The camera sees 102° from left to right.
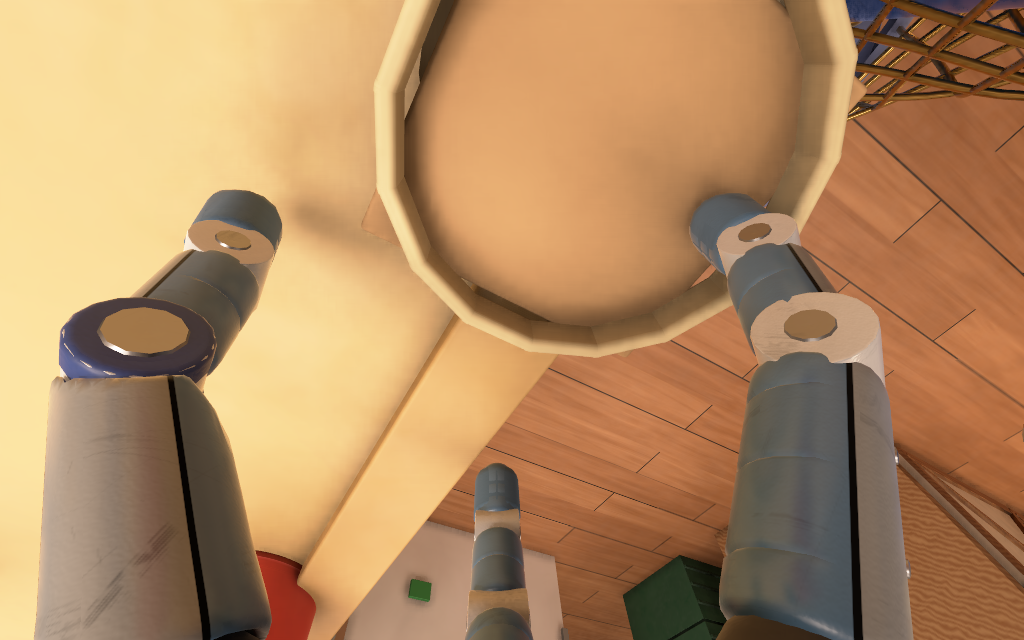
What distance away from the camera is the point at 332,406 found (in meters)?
0.176

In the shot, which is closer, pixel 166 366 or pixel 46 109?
pixel 166 366

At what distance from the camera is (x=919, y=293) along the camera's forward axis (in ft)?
4.152

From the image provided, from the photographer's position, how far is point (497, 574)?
5.12 inches

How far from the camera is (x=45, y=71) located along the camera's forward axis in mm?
109

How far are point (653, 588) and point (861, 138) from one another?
2.060m

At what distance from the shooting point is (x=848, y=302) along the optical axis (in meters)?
0.069

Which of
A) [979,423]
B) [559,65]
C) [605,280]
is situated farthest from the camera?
[979,423]

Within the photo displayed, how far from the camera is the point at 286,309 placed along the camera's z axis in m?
0.150

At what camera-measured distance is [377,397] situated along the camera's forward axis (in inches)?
6.87

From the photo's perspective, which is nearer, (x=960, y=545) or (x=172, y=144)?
(x=172, y=144)

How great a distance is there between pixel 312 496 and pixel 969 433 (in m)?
2.384

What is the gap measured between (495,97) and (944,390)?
2105 millimetres

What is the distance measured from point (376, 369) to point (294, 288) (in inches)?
1.69

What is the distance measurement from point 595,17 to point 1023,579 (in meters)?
1.925

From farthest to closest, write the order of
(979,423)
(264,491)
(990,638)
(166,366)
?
(979,423)
(990,638)
(264,491)
(166,366)

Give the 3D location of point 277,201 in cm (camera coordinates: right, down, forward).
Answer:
(-7.3, -3.7, 12.9)

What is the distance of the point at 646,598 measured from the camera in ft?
6.811

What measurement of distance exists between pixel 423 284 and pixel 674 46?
10.0 centimetres

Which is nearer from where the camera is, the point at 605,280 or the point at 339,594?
the point at 605,280

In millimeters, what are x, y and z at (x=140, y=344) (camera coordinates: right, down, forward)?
(-54, 4, 61)

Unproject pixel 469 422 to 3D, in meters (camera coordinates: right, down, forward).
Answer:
(-0.017, 0.042, 0.171)

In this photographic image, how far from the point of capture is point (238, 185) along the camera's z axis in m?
0.126
